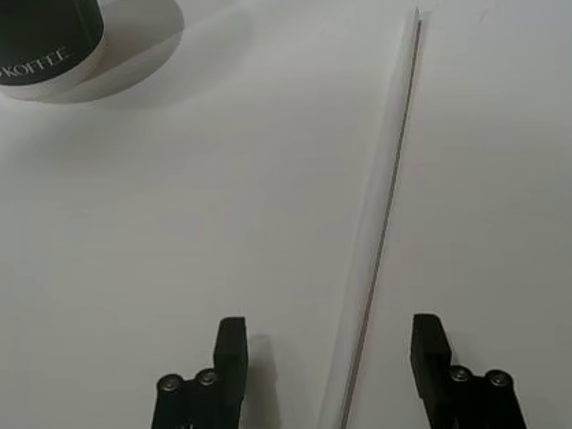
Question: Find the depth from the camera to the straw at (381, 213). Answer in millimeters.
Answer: 212 millimeters.

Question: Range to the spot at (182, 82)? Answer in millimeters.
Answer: 260 millimeters.

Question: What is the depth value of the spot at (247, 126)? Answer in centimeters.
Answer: 24.2 centimeters.

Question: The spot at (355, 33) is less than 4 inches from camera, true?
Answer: No.

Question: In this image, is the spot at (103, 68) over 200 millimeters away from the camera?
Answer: Yes.

